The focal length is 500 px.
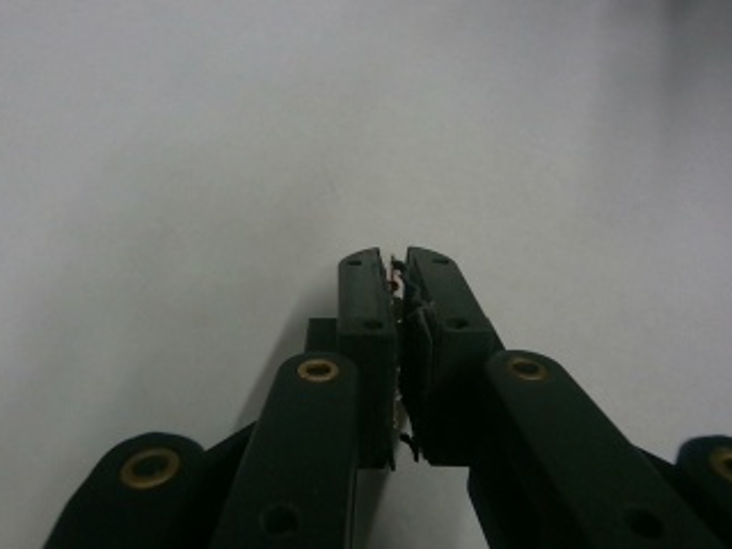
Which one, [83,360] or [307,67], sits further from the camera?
[307,67]

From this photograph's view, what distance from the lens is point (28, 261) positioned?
110 mm

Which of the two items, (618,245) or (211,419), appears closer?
(211,419)

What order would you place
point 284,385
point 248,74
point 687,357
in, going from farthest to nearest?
point 248,74 → point 687,357 → point 284,385

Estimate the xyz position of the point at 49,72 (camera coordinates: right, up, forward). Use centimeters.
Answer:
(-9.1, 5.8, 13.7)

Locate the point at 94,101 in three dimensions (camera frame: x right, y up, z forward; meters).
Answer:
(-0.076, 0.048, 0.134)

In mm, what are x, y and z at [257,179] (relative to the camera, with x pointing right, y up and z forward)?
(-29, 25, 129)

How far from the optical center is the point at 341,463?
0.053 meters

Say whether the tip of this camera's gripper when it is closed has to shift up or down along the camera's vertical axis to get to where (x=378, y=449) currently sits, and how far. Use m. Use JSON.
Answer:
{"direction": "down", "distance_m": 0.021}

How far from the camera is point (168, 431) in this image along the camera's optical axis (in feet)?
0.320

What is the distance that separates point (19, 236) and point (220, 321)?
0.174 feet

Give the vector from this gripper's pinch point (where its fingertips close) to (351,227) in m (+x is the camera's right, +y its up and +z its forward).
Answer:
(-0.009, 0.018, 0.013)

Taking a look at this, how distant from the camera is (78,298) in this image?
108 millimetres

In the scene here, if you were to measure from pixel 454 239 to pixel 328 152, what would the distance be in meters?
0.042

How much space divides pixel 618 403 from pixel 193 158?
0.120 m

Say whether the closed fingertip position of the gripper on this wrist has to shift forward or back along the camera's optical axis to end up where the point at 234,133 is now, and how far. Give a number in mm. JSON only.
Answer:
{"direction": "forward", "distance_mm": 22}

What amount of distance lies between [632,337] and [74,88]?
16.2 cm

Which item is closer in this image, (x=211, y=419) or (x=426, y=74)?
(x=211, y=419)

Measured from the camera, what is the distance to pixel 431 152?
0.140 metres

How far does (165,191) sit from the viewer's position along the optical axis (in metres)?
0.124

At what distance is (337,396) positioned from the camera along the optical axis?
0.063m

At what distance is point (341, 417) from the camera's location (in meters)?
0.060

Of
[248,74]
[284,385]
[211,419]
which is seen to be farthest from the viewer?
[248,74]

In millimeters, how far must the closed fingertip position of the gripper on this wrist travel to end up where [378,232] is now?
22

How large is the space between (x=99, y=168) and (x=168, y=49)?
48mm

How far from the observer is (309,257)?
0.394 ft
